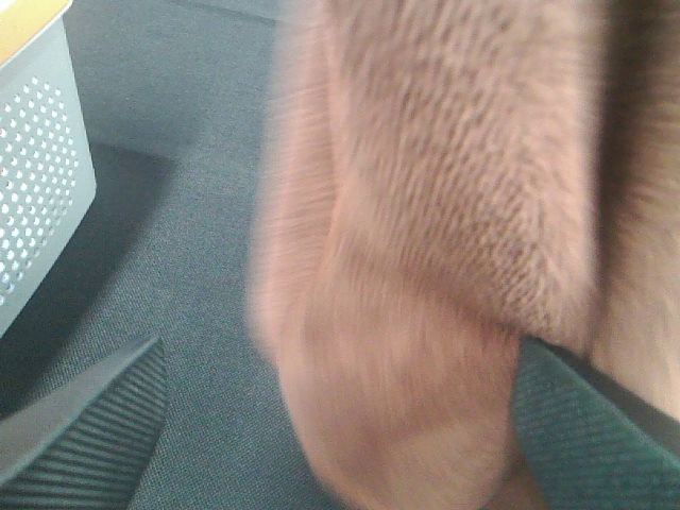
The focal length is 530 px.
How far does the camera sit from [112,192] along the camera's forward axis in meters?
0.475

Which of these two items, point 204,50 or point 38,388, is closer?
point 38,388

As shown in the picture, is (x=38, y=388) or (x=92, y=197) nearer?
(x=38, y=388)

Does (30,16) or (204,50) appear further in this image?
(204,50)

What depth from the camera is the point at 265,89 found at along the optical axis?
63.1cm

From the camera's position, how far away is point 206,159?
1.720ft

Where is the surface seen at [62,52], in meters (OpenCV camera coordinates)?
(-0.175, -0.116, 0.339)

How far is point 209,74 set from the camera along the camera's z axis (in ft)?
2.089

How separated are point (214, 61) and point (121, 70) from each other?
108 mm

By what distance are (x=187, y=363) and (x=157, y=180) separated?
198mm

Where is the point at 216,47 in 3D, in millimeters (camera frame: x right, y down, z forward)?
(-158, -242, 683)

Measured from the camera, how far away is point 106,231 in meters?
0.443

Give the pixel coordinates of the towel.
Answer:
[425, 235]

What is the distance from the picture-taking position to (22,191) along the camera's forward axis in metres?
0.333

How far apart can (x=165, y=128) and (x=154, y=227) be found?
5.74 inches

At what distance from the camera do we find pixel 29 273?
0.367m

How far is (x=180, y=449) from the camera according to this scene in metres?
0.330

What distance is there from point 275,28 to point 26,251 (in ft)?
1.652
